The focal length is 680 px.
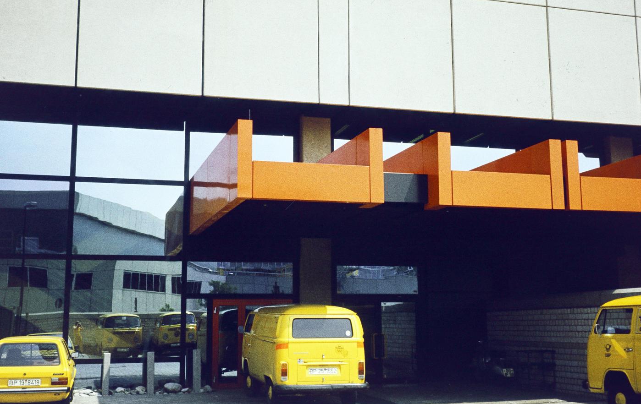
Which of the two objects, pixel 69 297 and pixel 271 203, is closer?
pixel 271 203

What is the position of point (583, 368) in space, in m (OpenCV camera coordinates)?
(5.67, 3.60, 14.60)

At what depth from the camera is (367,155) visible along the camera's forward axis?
12372 mm

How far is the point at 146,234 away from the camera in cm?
1659

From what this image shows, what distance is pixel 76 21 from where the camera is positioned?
15.3m

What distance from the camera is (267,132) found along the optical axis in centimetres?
1807

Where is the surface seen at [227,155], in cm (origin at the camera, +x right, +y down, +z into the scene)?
(-170, -84, 1245)

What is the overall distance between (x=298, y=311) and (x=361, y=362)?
1.51m

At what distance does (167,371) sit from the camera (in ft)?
53.7

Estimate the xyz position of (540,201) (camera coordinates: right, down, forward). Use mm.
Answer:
(4218, -4, 13020)

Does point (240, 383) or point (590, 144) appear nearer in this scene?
point (240, 383)

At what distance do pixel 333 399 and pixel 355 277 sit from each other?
4.26 metres

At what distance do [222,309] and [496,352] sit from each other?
22.8 ft

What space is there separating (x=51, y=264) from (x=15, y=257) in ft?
2.60

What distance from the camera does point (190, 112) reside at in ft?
55.4

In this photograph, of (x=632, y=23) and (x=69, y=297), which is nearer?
(x=69, y=297)

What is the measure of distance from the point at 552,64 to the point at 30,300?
14207mm

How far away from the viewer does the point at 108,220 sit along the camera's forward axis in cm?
1629

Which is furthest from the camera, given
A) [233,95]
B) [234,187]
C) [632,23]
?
[632,23]

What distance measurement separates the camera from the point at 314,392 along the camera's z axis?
39.7ft

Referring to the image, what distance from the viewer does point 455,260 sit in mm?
18982

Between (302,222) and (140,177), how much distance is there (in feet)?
15.1

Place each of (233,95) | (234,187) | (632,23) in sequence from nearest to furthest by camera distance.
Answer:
(234,187) → (233,95) → (632,23)
